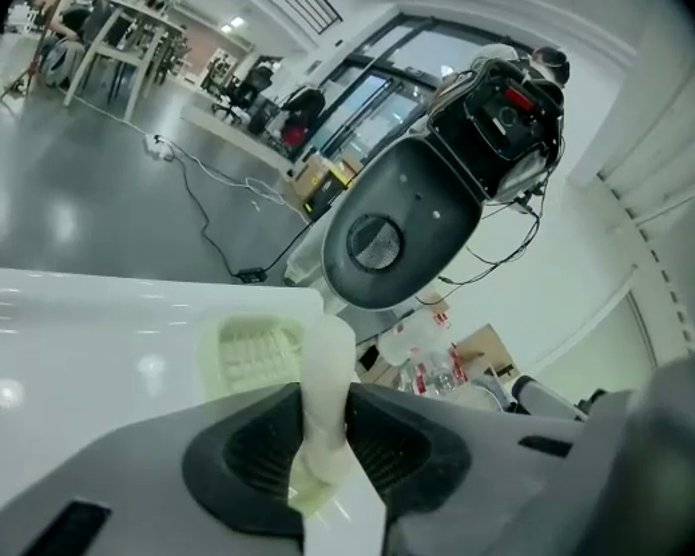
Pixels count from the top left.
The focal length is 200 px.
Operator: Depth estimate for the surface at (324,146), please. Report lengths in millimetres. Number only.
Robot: 3054
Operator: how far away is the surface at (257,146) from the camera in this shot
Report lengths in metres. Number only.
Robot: 2.525
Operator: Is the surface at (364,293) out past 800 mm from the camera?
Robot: Nope.
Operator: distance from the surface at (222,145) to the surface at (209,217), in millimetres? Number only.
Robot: 1421
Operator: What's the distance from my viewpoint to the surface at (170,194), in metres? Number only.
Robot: 0.733
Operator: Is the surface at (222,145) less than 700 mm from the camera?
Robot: Nope.
